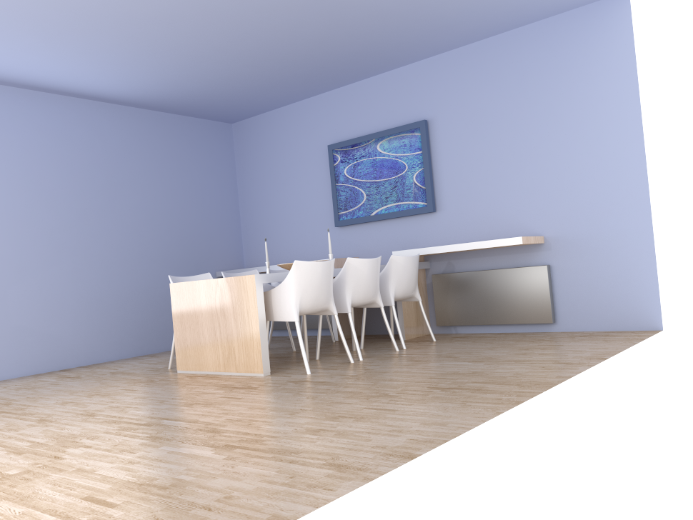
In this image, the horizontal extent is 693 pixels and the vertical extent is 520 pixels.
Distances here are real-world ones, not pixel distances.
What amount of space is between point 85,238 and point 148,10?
2664mm

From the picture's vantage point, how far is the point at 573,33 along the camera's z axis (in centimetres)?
531

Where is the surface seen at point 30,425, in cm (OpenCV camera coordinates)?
(-171, 89, 342)

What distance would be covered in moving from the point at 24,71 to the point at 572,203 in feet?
16.0

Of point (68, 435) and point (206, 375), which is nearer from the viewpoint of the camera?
point (68, 435)

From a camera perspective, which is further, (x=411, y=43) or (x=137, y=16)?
(x=411, y=43)

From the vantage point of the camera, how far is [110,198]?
6625mm

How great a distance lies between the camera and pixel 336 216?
6.91 meters

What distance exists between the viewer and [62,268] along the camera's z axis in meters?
6.16

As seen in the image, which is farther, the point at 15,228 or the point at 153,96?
the point at 153,96

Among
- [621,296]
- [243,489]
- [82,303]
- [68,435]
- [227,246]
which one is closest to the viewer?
[243,489]

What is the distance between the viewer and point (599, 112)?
5202 millimetres

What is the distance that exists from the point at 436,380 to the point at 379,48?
340 centimetres

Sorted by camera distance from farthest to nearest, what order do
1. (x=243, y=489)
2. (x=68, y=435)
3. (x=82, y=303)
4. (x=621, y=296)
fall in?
(x=82, y=303)
(x=621, y=296)
(x=68, y=435)
(x=243, y=489)

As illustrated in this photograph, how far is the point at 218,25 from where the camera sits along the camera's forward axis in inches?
196

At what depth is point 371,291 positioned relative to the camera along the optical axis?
200 inches

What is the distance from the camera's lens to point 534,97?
5.54 meters

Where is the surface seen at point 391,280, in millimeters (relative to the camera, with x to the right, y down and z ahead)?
(379, 173, 5379)

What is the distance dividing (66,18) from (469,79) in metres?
3.44

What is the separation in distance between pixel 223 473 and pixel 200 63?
4477 mm

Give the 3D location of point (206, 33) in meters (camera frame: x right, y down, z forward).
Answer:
(-1.12, -1.82, 5.11)

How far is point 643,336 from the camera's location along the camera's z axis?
186 inches

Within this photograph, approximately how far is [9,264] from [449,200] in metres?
4.12
